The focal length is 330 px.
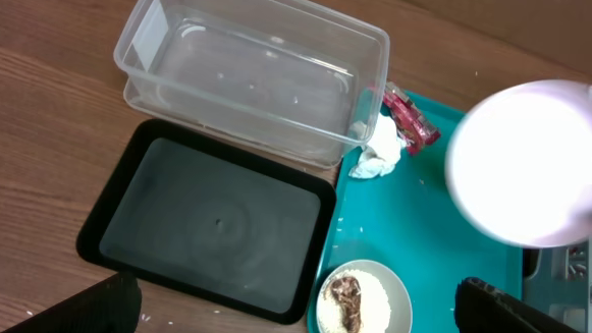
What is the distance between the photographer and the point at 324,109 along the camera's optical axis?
51.5 cm

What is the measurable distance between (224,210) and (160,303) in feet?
0.438

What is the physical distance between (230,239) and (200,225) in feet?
0.142

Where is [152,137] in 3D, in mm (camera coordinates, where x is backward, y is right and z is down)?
(-446, -193, -38)

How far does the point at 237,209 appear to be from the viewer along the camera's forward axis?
0.441 m

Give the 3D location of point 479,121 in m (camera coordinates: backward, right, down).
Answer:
(-0.389, 0.217, -0.053)

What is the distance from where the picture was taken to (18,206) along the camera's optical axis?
15.42 inches

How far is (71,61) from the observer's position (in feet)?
1.517

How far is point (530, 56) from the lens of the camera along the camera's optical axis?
656 mm

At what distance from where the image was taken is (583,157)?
38.7 cm

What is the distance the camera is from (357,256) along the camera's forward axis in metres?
0.452

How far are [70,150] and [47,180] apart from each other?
1.80 inches

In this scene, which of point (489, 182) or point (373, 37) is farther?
point (373, 37)

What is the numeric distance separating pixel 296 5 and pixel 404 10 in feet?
0.909

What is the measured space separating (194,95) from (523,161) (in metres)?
0.397

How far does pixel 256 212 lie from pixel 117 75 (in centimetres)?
27.5

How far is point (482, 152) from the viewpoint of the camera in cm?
39.4

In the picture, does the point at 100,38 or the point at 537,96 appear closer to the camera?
the point at 537,96

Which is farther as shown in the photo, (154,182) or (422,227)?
(422,227)

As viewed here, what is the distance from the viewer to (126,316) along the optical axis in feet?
0.287

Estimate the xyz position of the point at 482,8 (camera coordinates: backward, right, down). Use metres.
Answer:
(-0.603, 0.341, -0.289)
